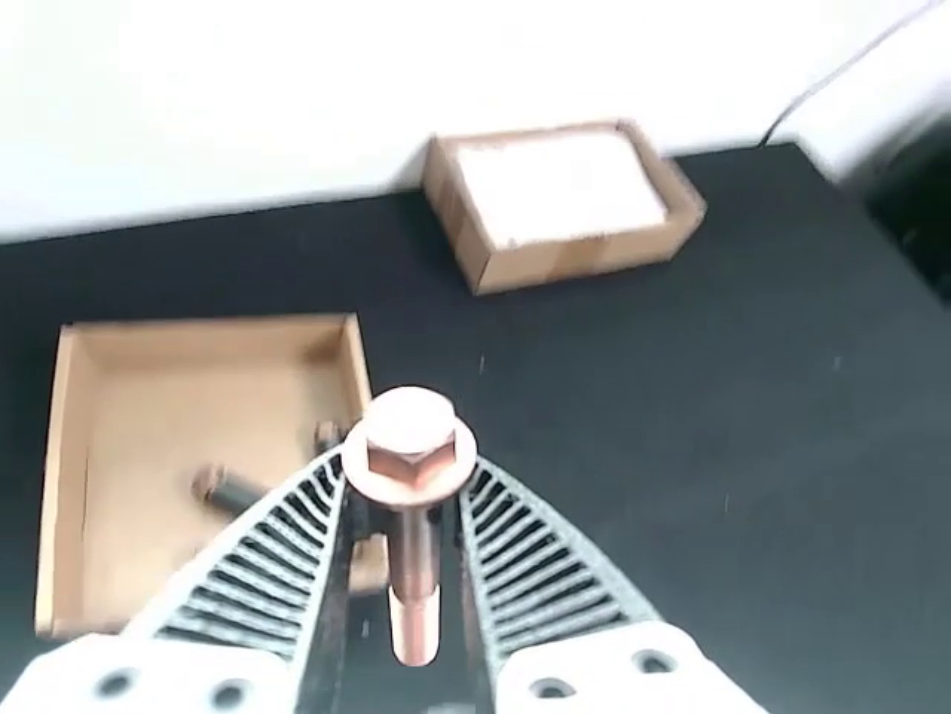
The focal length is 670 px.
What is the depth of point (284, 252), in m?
0.51
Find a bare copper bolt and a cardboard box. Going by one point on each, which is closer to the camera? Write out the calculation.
Bare copper bolt: pixel (410, 452), depth ≈ 11.2 cm
Cardboard box: pixel (494, 268), depth ≈ 51.3 cm
Comparison: 11.2 < 51.3
Closer to the camera: bare copper bolt
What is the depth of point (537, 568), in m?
0.10
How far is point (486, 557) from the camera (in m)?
0.10
